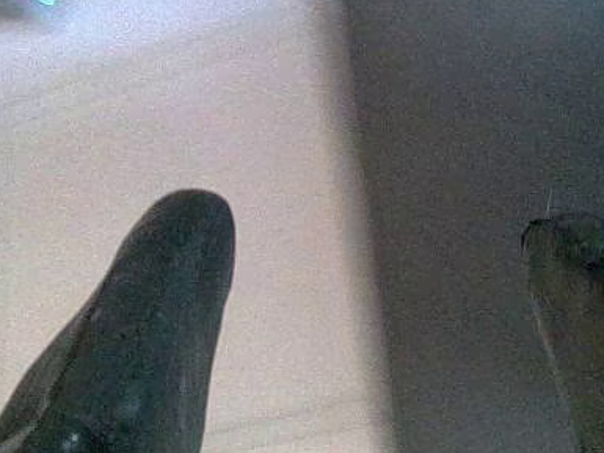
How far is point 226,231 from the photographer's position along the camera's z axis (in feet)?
0.32

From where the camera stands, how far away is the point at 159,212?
0.09m

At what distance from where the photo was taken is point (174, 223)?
88 mm

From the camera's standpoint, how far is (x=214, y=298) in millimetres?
88

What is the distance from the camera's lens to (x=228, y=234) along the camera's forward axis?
0.10 m

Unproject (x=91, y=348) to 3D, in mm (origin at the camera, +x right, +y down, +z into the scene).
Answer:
(-21, 12, 66)

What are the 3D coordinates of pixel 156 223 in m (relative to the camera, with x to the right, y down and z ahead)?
(-0.020, -0.001, 0.088)

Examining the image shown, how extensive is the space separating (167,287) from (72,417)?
18 mm

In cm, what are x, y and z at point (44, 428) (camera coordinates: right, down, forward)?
(-2.3, 1.8, 6.0)

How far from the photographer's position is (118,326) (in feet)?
0.22

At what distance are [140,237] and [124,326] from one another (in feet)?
0.06

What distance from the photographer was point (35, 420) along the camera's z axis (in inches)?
2.38

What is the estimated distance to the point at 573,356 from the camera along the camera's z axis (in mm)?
86

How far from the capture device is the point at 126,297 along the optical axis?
0.07 m
